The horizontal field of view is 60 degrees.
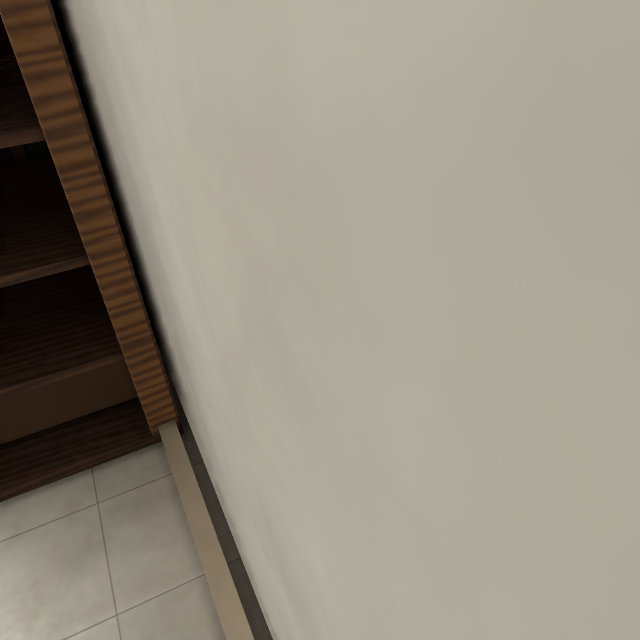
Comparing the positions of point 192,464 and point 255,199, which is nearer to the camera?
point 255,199

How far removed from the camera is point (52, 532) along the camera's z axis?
192.3 cm

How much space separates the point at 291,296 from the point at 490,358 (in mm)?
188

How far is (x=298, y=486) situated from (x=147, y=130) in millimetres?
482

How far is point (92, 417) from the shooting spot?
2.30m

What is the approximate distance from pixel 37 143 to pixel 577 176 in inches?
115.17

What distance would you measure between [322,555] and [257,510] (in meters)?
0.41

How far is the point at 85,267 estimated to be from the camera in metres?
2.51

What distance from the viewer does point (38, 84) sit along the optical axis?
142.4 centimetres

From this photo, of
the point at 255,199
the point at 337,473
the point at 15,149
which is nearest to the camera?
the point at 255,199

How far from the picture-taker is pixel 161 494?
2.02 metres

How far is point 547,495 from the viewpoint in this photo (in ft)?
0.53

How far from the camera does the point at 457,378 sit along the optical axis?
186mm

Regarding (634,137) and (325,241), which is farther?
(325,241)

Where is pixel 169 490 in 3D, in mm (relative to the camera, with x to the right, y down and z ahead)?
(-557, 631, 2034)

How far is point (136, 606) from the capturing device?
169.2cm

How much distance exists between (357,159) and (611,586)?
0.16 m

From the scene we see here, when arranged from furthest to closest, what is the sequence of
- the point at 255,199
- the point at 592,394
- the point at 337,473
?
the point at 337,473 → the point at 255,199 → the point at 592,394

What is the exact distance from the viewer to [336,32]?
0.620 feet

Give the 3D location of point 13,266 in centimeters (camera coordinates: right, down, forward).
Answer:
(-95.8, -16.7, 171.9)

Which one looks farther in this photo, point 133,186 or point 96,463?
point 96,463

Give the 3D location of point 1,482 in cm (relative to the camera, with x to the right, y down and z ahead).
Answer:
(-119.0, 60.7, 205.3)
